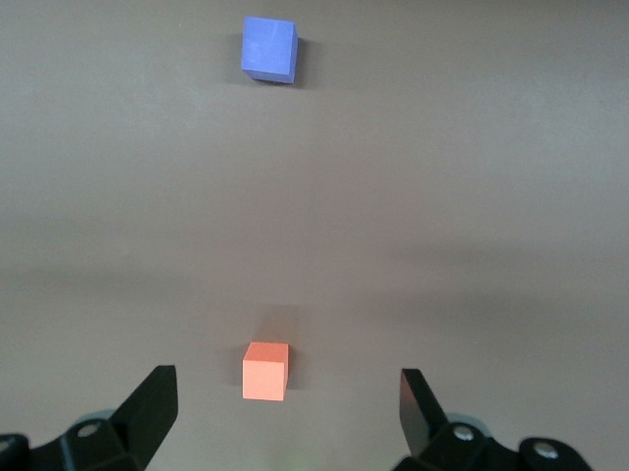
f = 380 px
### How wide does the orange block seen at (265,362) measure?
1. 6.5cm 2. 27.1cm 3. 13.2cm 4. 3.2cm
1.

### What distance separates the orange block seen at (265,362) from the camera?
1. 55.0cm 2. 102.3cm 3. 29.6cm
1.

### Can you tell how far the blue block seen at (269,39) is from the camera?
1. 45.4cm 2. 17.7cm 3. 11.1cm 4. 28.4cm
1.

